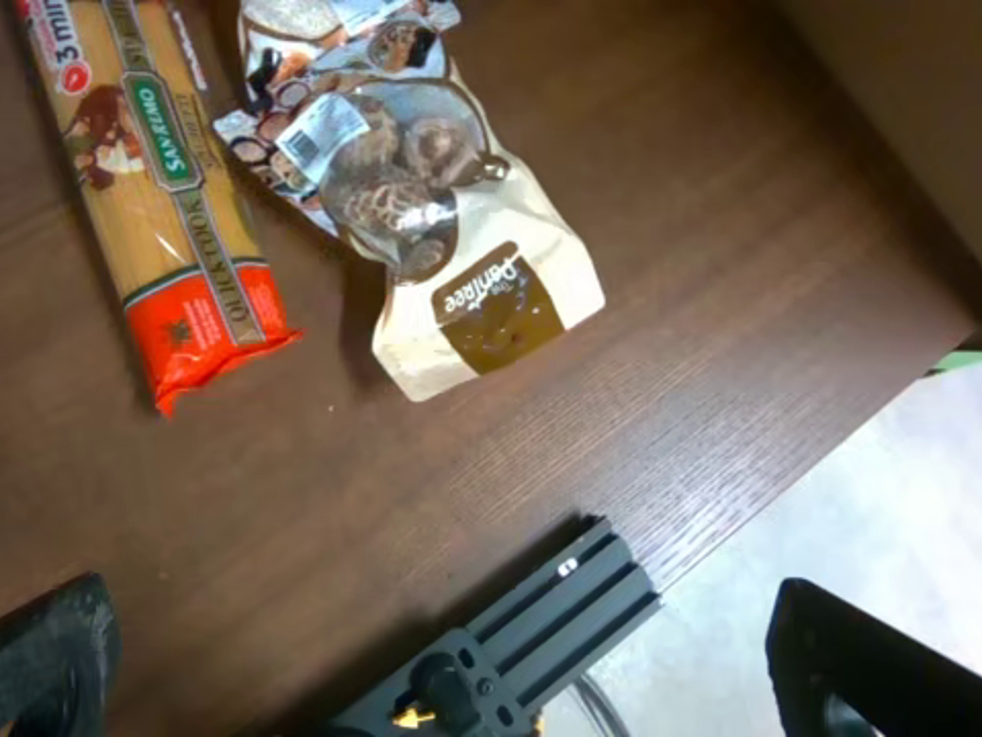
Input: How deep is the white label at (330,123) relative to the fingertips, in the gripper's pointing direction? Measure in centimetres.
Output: 34.8 centimetres
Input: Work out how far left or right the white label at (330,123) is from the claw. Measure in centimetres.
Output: left 7.0 centimetres
